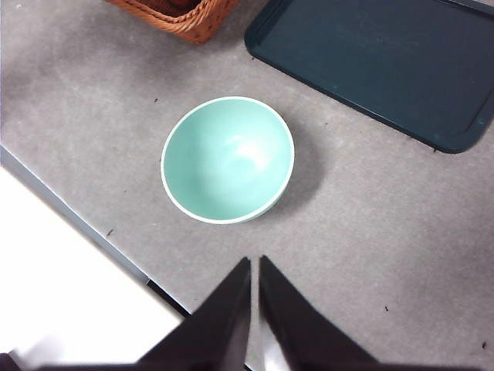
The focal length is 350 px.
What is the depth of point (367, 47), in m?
0.371
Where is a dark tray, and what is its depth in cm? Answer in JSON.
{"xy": [411, 62], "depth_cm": 35.6}
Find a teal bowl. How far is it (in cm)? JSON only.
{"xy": [228, 154], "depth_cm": 36.2}
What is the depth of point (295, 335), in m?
0.074
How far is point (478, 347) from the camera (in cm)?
27.0
